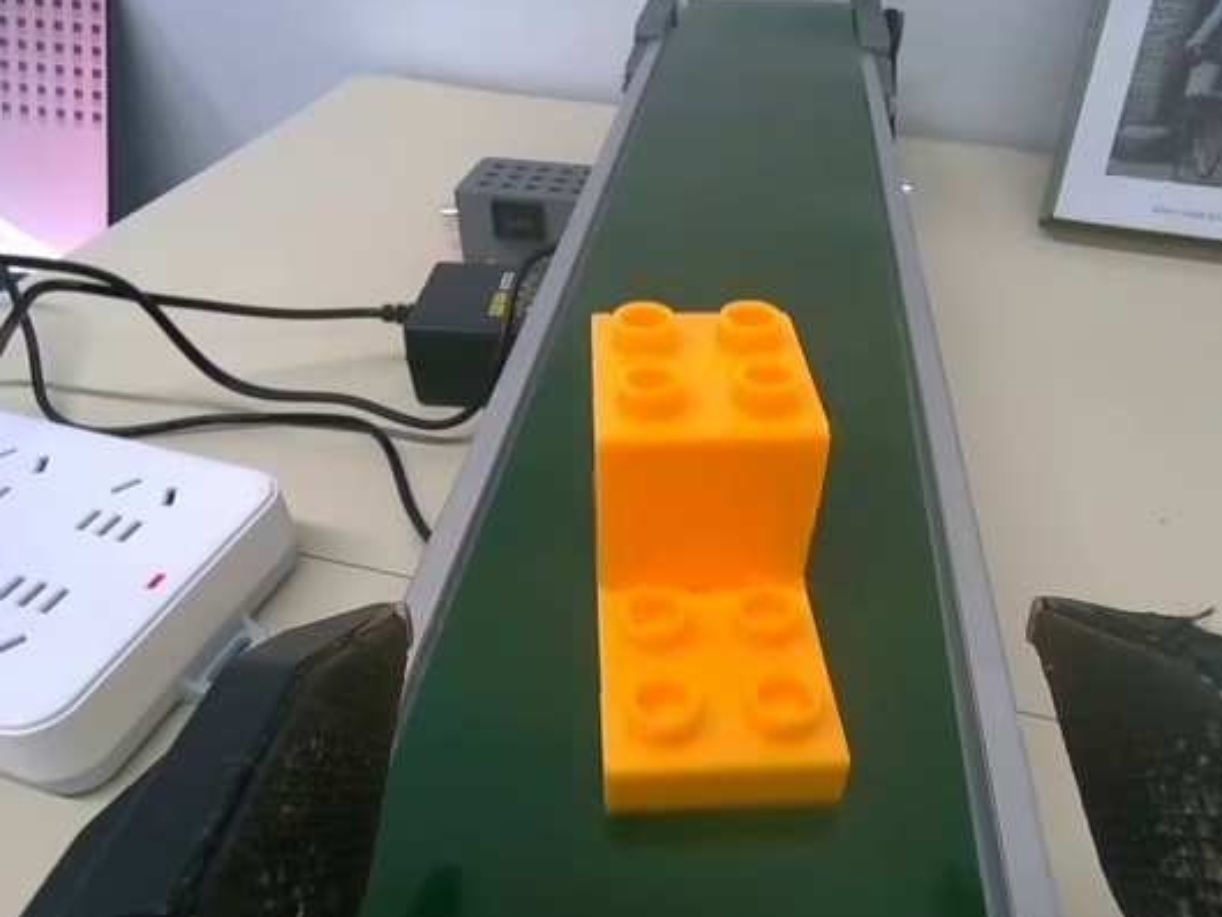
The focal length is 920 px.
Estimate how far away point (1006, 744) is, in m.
0.13
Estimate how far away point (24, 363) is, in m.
0.34
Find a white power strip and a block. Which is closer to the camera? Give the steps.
White power strip: pixel (47, 583), depth ≈ 21.8 cm
Block: pixel (712, 546), depth ≈ 12.8 cm
Comparison: 12.8 < 21.8
Answer: block
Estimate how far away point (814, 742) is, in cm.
11.9
